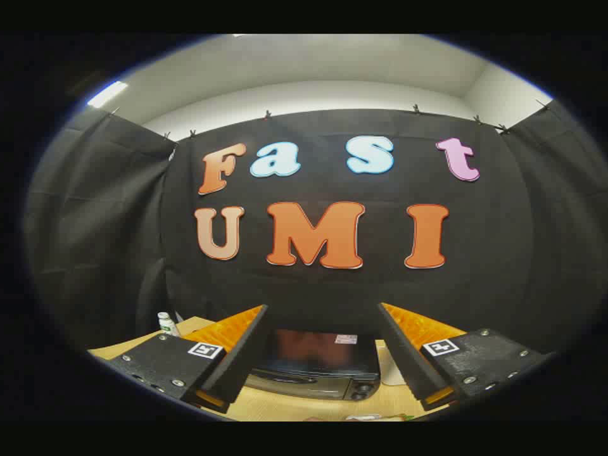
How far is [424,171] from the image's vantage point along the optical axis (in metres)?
0.698

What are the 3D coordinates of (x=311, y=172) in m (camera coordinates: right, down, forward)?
(0.029, -0.259, 0.817)

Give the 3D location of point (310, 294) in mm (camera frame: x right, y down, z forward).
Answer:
(23, 304, 784)

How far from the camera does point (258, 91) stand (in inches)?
43.55

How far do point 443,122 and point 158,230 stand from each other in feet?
5.461

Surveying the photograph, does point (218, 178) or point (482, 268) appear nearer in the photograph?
point (482, 268)

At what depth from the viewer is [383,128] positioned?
2.475 ft

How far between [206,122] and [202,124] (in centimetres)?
2.8

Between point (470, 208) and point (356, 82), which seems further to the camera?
point (356, 82)

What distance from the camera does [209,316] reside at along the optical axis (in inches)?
36.64

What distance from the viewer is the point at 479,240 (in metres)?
0.611

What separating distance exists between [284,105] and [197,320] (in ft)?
4.709

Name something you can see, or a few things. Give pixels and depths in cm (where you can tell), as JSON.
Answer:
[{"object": "small white bottle", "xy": [166, 323], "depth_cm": 48.5}, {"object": "toaster oven", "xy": [318, 367]}, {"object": "wooden tabletop", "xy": [286, 405]}]

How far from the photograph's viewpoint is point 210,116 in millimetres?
1167

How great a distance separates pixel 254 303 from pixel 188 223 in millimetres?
583

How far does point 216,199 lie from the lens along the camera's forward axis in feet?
3.090

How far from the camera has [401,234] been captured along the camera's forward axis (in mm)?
707
